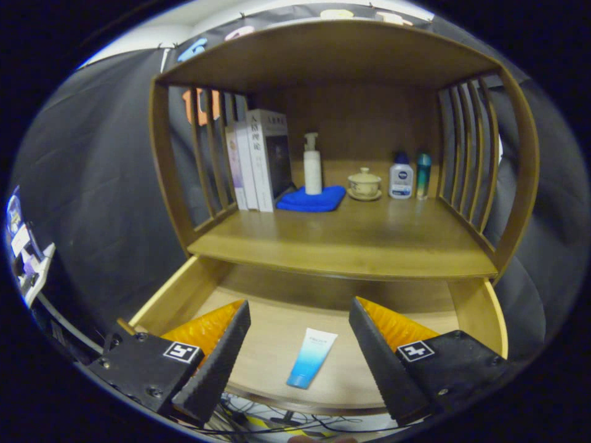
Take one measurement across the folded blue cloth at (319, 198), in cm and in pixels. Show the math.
True size ≈ 15.0 cm
Edges: (279, 200), (342, 198)
Apparent size = √((342 - 279)² + (200 - 198)²) = 63 px
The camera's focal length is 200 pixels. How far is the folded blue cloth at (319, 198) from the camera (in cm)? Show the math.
Depth = focal length × true size / apparent size = 200 × 15.0 / 63 = 47.6 cm
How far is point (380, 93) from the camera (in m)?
0.370
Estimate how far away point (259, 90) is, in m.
0.422
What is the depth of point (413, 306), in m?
0.297
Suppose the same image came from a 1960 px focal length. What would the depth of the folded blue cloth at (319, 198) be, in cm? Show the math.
Depth = focal length × true size / apparent size = 1960 × 15.0 / 63 = 466.7 cm
